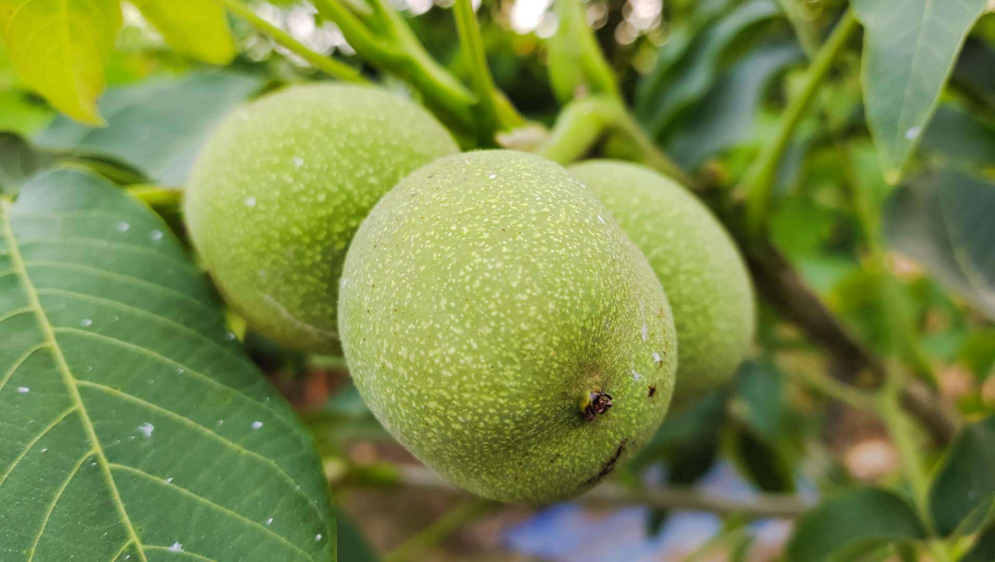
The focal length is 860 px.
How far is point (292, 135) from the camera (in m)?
0.121
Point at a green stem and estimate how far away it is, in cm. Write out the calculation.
Position in the image: (790, 124)
Edges: (748, 227), (850, 8)
Size in pixels = √((850 - 748)² + (227 - 8)²) = 242 px
True size ≈ 4.2 cm
Distance from the camera = focal length × true size / size in pixels = 860 × 4.2 / 242 = 14.9 cm
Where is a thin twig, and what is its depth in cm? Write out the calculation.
Position in the image: (647, 498)
Edges: (400, 477), (806, 507)
Size in pixels = √((806 - 400)² + (507 - 477)²) = 407 px
True size ≈ 10.2 cm
Distance from the camera = focal length × true size / size in pixels = 860 × 10.2 / 407 = 21.6 cm
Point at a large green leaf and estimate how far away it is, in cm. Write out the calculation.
Position in the image: (157, 122)
Edges: (38, 143), (259, 86)
Size in pixels = √((259 - 38)² + (143 - 86)²) = 228 px
True size ≈ 4.6 cm
Distance from the camera = focal length × true size / size in pixels = 860 × 4.6 / 228 = 17.4 cm
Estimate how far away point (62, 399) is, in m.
0.107
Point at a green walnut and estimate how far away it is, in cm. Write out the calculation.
Position in the image: (506, 327)
Edges: (401, 183), (610, 470)
Size in pixels = √((610 - 401)² + (470 - 183)²) = 355 px
True size ≈ 4.1 cm
Distance from the camera = focal length × true size / size in pixels = 860 × 4.1 / 355 = 9.9 cm
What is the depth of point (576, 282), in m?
0.098
